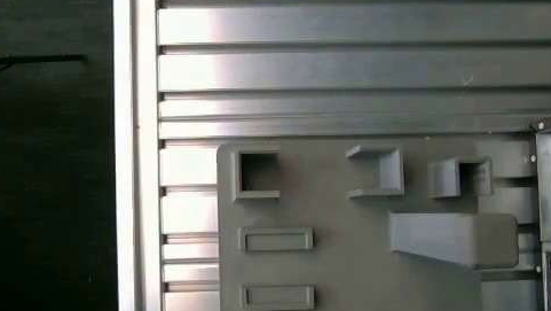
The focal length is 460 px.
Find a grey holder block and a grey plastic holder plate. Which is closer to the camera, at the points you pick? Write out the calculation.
Grey holder block: at (477, 241), depth: about 23.8 cm
Grey plastic holder plate: at (364, 282), depth: about 37.5 cm
Compare the depths: 23.8 < 37.5
Closer to the camera: grey holder block
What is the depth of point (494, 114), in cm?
38.8
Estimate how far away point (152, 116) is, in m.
0.38
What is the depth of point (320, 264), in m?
0.37
